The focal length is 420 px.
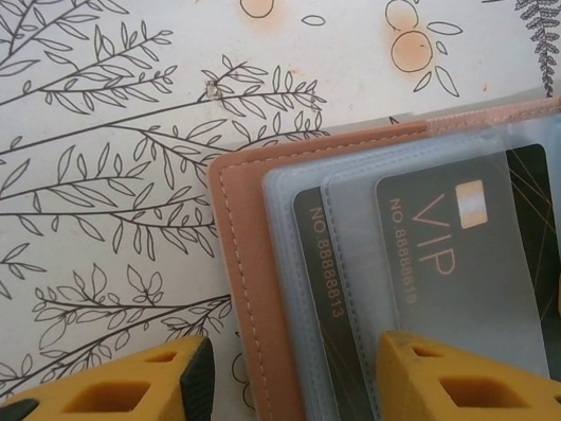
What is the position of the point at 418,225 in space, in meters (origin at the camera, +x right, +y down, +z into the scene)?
(0.033, 0.003, 0.098)

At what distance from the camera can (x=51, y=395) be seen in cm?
6.7

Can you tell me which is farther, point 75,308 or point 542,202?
point 542,202

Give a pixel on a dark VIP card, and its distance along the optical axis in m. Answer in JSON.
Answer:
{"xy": [459, 253], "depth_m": 0.102}

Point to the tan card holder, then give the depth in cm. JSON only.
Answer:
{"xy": [239, 263], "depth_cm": 9.8}

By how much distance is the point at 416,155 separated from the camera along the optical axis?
0.325 ft

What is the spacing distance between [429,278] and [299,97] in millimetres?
54

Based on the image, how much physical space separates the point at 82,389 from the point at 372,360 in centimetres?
6.1

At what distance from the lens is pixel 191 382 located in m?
0.077

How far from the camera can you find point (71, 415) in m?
0.061

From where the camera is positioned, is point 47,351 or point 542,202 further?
point 542,202

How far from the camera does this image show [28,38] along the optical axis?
0.283 ft

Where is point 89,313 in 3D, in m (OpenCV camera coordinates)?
(-0.042, 0.022, 0.092)

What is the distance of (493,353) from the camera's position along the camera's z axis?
0.351 ft

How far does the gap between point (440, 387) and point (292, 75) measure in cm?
7.4

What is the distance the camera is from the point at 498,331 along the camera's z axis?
10.7 centimetres

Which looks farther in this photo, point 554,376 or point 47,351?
point 554,376

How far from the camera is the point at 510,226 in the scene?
0.107 metres

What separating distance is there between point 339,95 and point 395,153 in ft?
0.068
